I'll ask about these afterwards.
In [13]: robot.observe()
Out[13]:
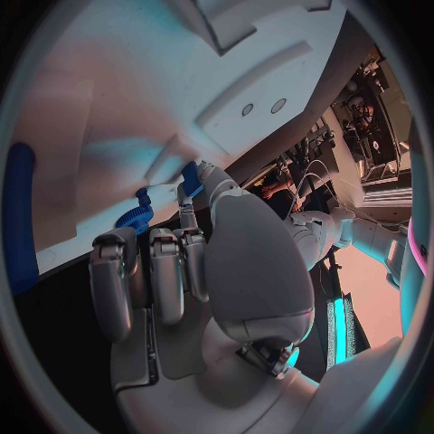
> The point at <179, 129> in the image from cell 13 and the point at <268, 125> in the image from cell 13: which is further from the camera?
point at <268, 125> in the image from cell 13
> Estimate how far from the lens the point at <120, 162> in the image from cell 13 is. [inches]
2.8
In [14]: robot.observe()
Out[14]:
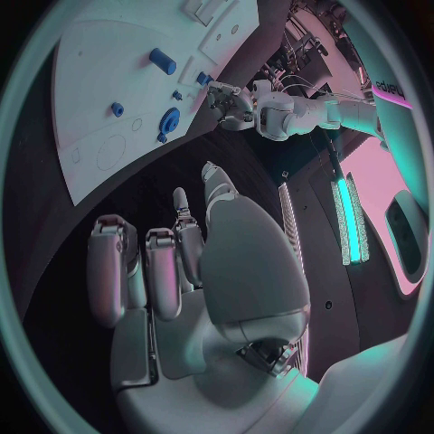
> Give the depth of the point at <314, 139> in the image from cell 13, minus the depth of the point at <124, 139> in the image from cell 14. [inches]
29.7
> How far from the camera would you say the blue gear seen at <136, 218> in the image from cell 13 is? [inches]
5.9
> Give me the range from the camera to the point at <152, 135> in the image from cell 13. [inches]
2.9
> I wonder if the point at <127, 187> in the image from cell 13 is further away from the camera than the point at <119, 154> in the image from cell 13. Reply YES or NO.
YES
